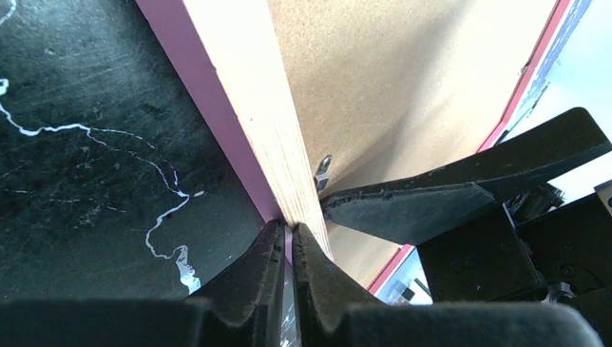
Determine whether the spot at [253, 91] or the spot at [174, 168] is closer to the camera.
Answer:
The spot at [253, 91] is nearer.
Quick one: depth of the spot at [394, 205] (cm)?
Answer:
Its depth is about 17.9 cm.
Camera-to-spot at [295, 14] range (cm)?
Answer:
Roughly 9.9 cm.
Straight-line distance, the spot at [394, 205] to the spot at [253, 91] (cm)?
Answer:
Approximately 10.9 cm.
In this picture, how far from the camera is the spot at [439, 35] (cm)?
Answer:
Estimated at 18.1 cm.
